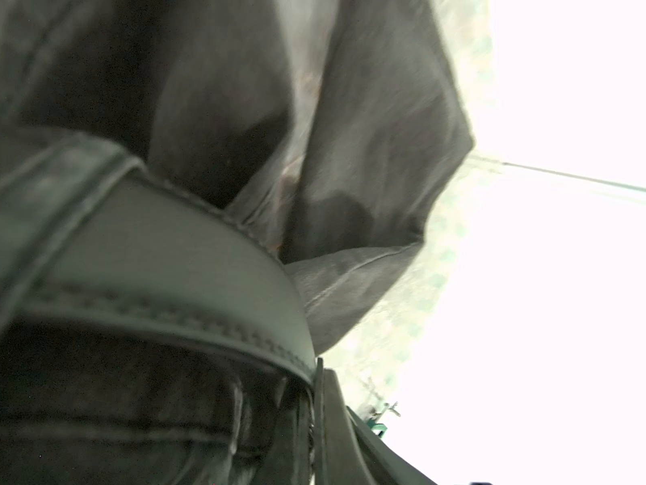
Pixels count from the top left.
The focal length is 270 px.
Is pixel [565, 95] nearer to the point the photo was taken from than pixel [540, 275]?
Yes.
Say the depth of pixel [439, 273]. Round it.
50 centimetres.
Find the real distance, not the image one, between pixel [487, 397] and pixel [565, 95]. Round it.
49 centimetres.
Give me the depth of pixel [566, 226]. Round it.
53 centimetres.
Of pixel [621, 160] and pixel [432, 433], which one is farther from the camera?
Pixel [432, 433].
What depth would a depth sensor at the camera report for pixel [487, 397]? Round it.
54 centimetres.
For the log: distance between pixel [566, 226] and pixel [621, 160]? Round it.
12 centimetres.
